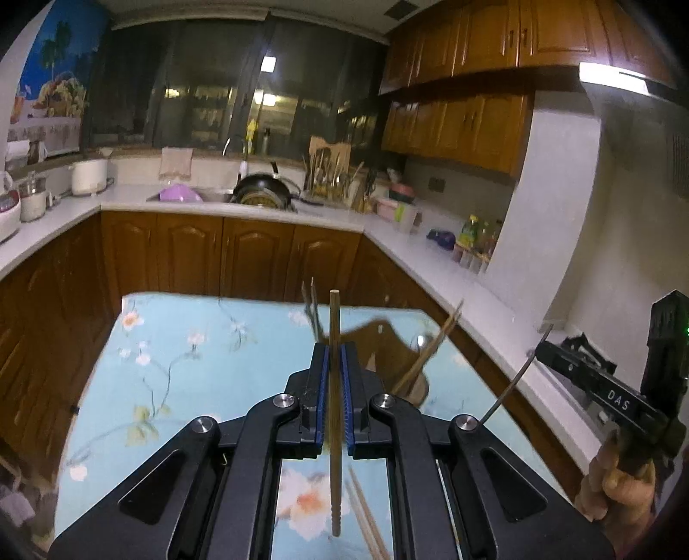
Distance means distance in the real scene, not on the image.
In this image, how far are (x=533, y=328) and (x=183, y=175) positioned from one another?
6.578 feet

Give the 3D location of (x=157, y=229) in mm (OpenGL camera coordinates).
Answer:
(-851, 263, -1083)

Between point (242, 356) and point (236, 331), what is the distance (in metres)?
0.075

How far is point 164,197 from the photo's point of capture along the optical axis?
1.163m

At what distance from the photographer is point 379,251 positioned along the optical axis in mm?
1201

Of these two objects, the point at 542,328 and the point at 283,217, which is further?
the point at 283,217

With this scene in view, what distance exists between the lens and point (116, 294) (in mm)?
1147

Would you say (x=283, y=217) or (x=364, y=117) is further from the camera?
(x=364, y=117)

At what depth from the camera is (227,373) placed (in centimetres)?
40.8

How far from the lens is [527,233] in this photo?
765 millimetres

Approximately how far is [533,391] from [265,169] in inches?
66.19

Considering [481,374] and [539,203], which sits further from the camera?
[539,203]

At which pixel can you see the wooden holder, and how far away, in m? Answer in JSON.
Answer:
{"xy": [388, 345], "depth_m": 0.338}

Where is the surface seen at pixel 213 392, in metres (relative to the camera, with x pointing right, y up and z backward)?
(-0.186, -0.172, -0.364)

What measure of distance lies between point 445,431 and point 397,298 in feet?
3.288

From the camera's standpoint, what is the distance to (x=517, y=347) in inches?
22.92

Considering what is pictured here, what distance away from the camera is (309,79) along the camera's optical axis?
1.504 m

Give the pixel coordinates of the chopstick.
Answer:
(334, 388)

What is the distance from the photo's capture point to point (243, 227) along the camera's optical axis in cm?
121.0
